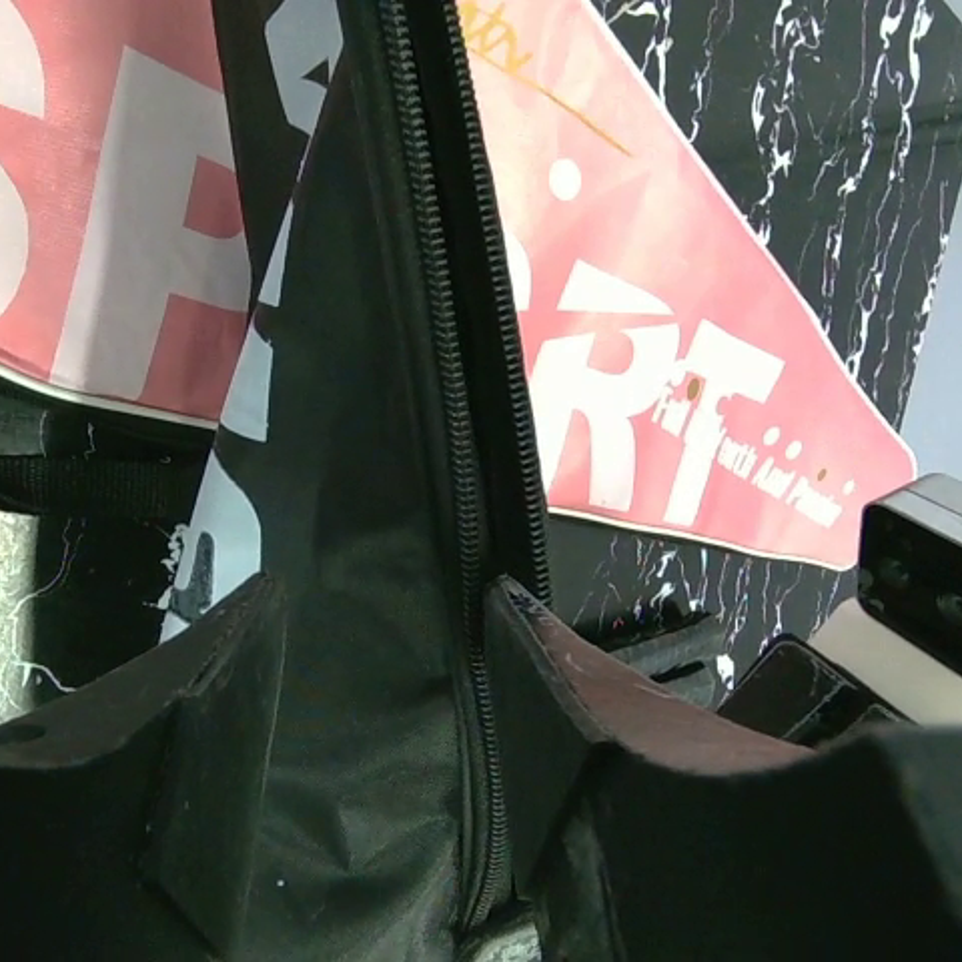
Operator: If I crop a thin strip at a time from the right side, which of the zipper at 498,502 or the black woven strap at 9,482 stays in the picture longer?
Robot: the black woven strap
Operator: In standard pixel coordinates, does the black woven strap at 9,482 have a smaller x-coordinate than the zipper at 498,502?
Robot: yes
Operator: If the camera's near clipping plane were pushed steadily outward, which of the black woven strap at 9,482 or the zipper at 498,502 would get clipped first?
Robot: the zipper
